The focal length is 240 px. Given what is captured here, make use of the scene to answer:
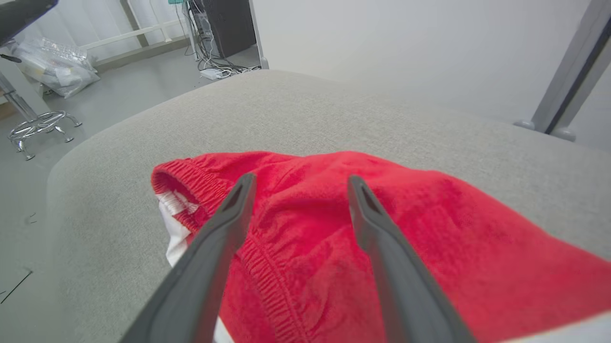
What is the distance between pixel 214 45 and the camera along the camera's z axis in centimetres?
196.6

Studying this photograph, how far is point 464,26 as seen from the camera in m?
0.480

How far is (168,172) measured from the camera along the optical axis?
165 millimetres

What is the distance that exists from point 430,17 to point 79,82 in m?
2.523

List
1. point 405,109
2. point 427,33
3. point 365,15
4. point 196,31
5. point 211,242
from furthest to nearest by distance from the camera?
point 196,31 > point 365,15 > point 427,33 > point 405,109 > point 211,242

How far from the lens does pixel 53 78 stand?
167.9 cm

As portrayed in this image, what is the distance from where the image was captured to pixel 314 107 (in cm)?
35.5

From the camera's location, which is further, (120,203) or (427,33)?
(427,33)

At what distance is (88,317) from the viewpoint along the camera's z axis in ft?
0.566

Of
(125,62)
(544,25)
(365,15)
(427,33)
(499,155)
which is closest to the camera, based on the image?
(499,155)

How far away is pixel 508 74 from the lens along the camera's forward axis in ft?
1.527

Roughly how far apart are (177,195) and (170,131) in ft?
0.734

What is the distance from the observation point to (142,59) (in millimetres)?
2398

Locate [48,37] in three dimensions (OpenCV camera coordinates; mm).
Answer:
(-2211, -1136, 1879)

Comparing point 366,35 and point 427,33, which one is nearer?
point 427,33

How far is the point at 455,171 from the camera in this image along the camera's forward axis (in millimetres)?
217

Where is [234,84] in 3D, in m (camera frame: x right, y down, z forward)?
(-0.150, -0.183, 0.504)

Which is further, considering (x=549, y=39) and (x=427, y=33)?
(x=427, y=33)

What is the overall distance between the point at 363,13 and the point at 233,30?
174.9 cm

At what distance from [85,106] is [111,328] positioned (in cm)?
212.9

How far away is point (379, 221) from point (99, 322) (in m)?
0.225

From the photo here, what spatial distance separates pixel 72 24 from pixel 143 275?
2.976m

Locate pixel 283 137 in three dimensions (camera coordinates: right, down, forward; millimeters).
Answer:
(-26, -39, 295)
